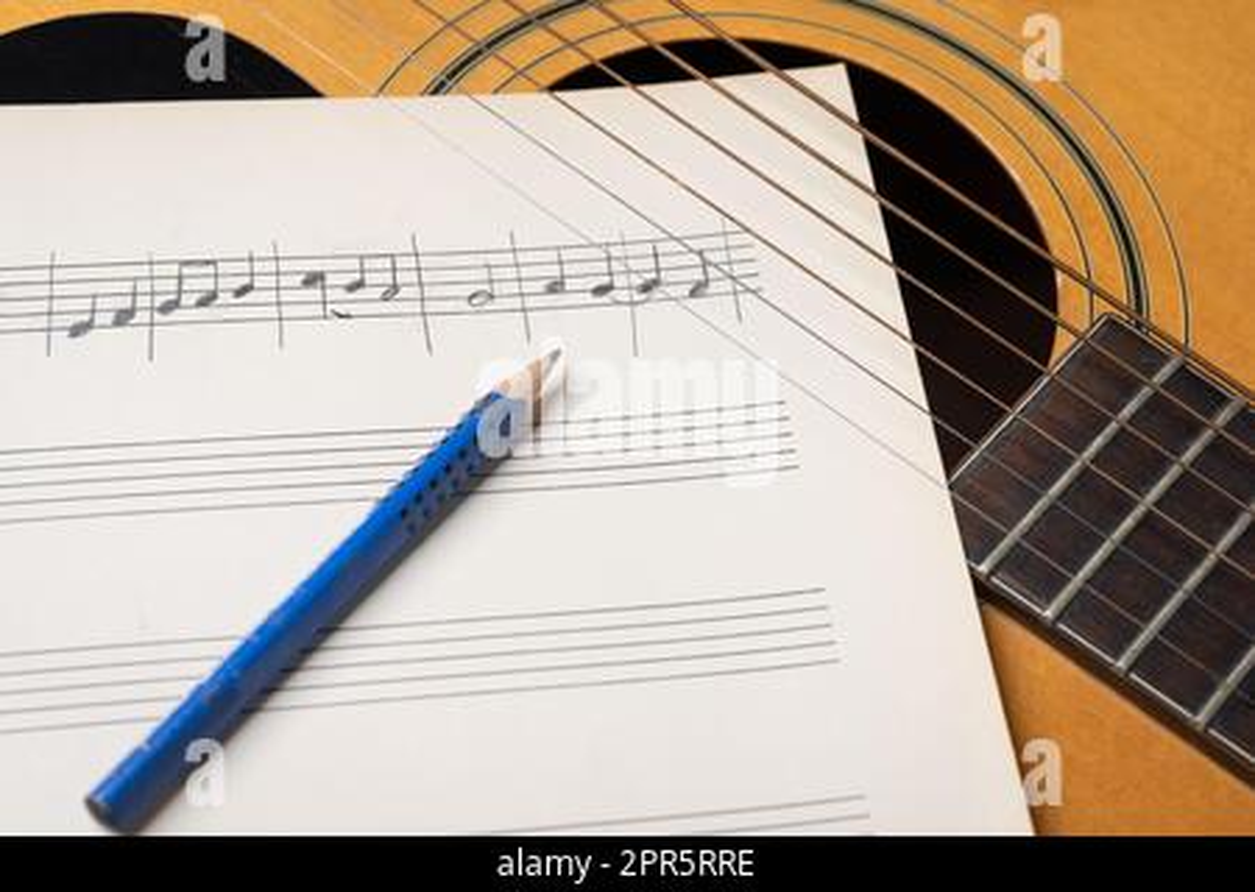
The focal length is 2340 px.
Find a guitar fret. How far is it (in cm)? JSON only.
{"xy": [1077, 466], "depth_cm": 51.0}
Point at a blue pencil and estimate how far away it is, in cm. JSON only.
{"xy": [322, 597], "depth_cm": 48.2}
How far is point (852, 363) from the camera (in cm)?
52.6
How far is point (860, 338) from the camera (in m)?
0.530
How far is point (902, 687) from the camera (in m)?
0.487
